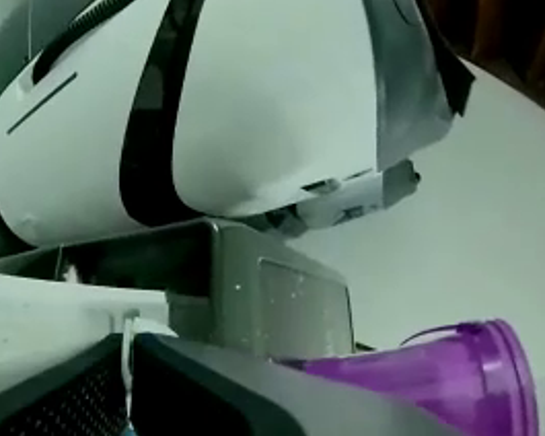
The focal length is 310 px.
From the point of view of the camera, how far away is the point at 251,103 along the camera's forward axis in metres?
0.373

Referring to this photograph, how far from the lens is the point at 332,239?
1.461m

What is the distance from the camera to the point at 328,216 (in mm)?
1241

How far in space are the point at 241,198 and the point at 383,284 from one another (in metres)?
1.109

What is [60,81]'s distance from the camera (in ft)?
1.337

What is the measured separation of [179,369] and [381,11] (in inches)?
15.16

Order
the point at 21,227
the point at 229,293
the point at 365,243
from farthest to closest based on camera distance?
the point at 365,243 → the point at 21,227 → the point at 229,293

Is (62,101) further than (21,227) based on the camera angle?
No

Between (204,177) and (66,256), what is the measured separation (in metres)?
0.247

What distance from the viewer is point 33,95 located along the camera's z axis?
42.7cm

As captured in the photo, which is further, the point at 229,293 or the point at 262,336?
the point at 262,336

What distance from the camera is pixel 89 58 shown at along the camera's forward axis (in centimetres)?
38.8

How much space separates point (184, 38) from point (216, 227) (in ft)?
1.014

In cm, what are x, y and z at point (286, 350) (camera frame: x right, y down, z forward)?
(1.5, 10.1, 24.4)

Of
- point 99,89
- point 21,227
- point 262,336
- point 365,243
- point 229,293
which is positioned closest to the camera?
point 229,293

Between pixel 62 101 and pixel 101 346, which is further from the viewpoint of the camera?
pixel 62 101

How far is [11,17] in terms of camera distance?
0.495 m

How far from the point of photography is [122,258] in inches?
7.53

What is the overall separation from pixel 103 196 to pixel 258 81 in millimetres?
296

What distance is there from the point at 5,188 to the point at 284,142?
56.1 centimetres

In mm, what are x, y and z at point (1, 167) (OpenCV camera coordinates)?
(-543, -98, 463)

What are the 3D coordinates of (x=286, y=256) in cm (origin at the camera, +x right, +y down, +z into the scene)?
(1.3, 3.3, 28.2)

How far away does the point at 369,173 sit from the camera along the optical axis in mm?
594
